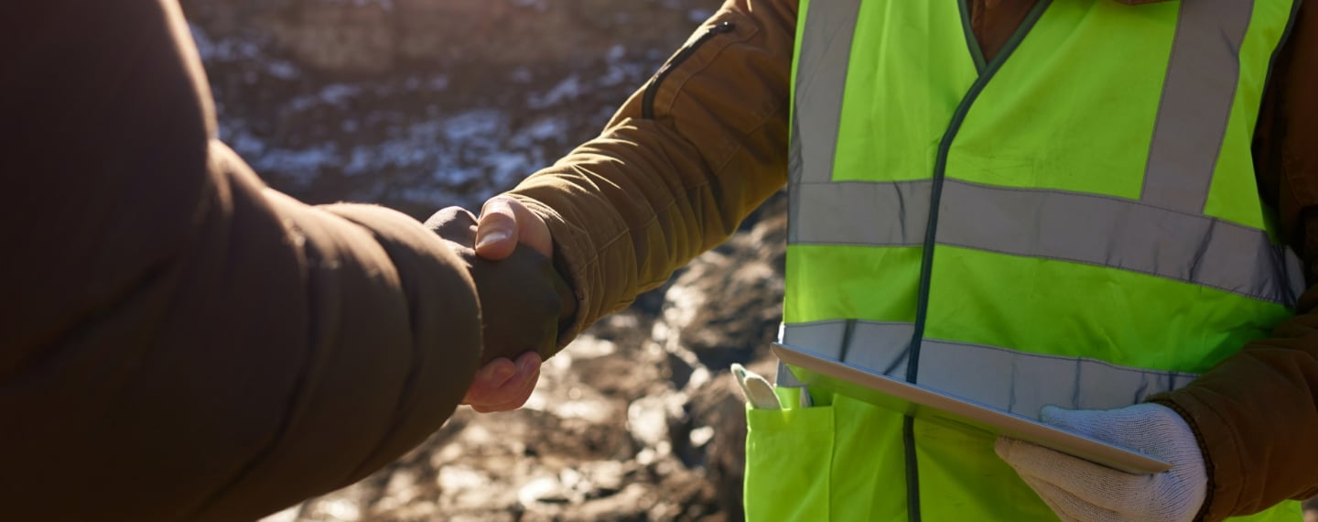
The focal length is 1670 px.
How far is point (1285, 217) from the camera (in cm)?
110.9
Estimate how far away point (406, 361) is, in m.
0.883
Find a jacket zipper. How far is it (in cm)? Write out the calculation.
Pixel: (674, 63)
Endpoints: (641, 116), (725, 21)
Apparent span = √((725 - 641)² + (116 - 21)²) = 127 px
Actual span ≈ 9.7 cm
Distance = focal length · actual span / apparent span = 1670 · 9.7 / 127 = 127.6 cm
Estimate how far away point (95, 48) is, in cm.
75.7
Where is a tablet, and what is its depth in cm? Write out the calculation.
Pixel: (955, 410)
Endpoints: (772, 347), (1164, 470)
Apparent span = √((1164 - 772)² + (470 - 347)²) = 411 px
Actual span ≈ 24.4 cm
Distance = focal length · actual span / apparent span = 1670 · 24.4 / 411 = 99.1 cm
